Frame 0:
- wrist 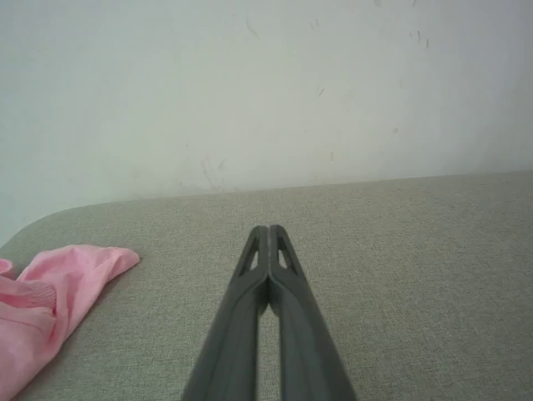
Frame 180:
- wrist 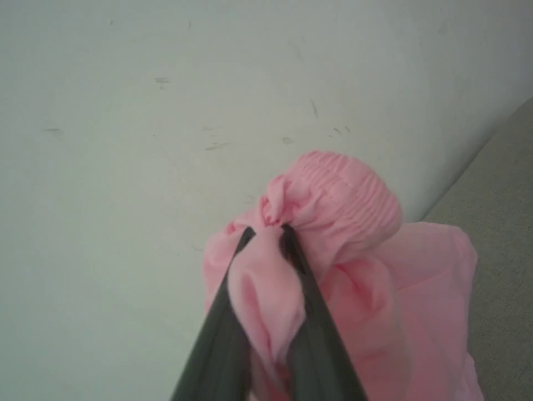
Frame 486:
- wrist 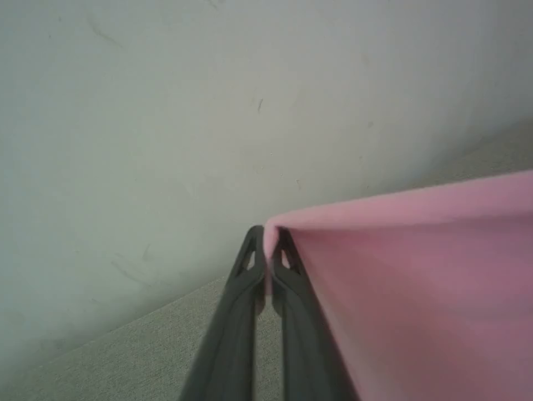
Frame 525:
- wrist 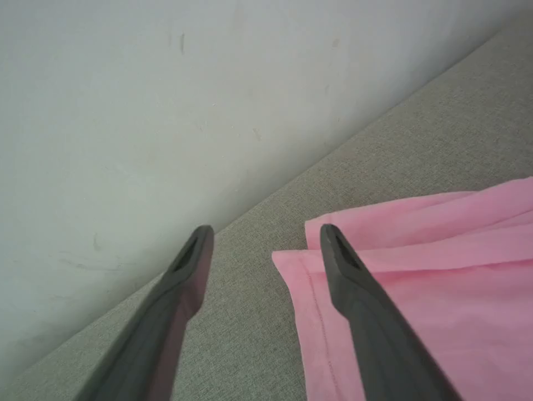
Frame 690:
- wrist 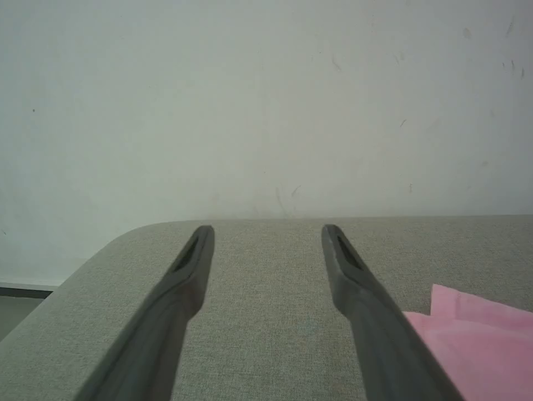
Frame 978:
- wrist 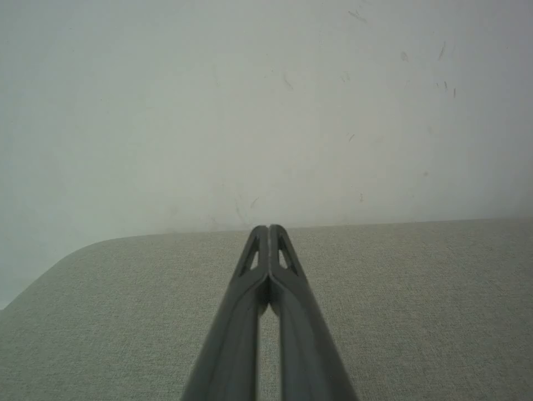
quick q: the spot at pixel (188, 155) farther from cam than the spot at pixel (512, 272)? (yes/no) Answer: yes
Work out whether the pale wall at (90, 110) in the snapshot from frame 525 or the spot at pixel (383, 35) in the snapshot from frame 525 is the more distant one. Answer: the spot at pixel (383, 35) in the snapshot from frame 525
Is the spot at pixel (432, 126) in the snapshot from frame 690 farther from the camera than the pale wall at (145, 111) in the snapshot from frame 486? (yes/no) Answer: yes
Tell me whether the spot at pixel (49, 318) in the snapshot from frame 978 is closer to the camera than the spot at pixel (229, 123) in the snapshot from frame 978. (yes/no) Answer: yes
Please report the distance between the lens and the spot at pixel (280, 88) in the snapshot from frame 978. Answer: 48.3 cm
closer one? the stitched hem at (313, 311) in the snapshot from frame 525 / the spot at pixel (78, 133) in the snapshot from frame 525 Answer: the stitched hem at (313, 311) in the snapshot from frame 525
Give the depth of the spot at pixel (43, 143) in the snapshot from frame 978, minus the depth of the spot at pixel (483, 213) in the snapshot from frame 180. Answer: 13.2 cm
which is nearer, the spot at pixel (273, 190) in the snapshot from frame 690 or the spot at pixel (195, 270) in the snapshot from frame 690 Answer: the spot at pixel (195, 270) in the snapshot from frame 690
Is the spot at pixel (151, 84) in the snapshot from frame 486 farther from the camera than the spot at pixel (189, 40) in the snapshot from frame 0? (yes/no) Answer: no
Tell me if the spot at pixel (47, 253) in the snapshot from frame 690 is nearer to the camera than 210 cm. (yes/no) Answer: yes
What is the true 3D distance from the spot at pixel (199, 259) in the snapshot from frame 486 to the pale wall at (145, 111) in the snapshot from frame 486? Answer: 22.8 cm
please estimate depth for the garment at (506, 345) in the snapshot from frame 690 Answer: 19.6 cm
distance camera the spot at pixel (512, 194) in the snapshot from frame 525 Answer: 19.2 cm
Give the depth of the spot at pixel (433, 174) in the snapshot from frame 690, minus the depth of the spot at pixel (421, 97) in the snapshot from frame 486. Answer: 13.3 cm
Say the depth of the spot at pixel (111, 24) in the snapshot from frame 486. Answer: 23.1 cm
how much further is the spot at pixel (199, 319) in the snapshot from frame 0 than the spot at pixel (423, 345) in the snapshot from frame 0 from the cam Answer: 3.7 cm
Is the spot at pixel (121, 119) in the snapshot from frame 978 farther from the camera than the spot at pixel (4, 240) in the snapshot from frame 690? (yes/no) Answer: no
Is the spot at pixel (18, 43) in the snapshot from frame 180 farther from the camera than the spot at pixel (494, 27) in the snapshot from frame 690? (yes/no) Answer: no
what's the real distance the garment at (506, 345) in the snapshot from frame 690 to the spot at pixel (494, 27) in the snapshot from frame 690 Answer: 44.4 cm
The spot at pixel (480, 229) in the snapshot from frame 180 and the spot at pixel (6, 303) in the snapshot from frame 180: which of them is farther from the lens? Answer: the spot at pixel (480, 229) in the snapshot from frame 180
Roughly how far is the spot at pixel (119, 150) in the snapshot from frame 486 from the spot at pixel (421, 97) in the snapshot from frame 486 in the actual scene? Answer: 39.5 cm
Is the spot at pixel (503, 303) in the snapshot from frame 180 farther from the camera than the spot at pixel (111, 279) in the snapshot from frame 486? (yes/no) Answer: no
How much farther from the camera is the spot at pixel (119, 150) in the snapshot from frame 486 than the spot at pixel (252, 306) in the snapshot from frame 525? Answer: 6.9 cm
